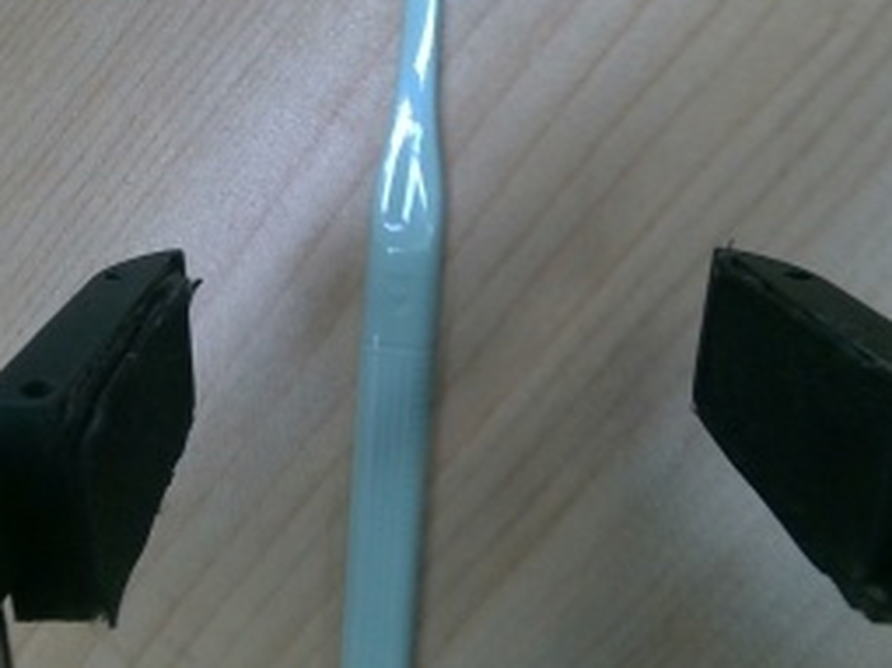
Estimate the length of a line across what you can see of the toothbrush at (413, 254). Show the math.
Real size ≈ 1.3 cm
Endpoints: (370, 252), (443, 257)
Size in the image = √((443 − 370)² + (257 − 252)²) = 73 px
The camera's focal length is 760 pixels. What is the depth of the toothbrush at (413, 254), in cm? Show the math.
Distance = focal length × real size / size in the image = 760 × 1.3 / 73 = 13.5 cm
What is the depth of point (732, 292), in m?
0.091
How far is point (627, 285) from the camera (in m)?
0.129
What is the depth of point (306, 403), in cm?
13.8
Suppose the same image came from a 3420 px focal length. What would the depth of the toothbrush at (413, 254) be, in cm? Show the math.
Distance = focal length × real size / size in the image = 3420 × 1.3 / 73 = 60.9 cm
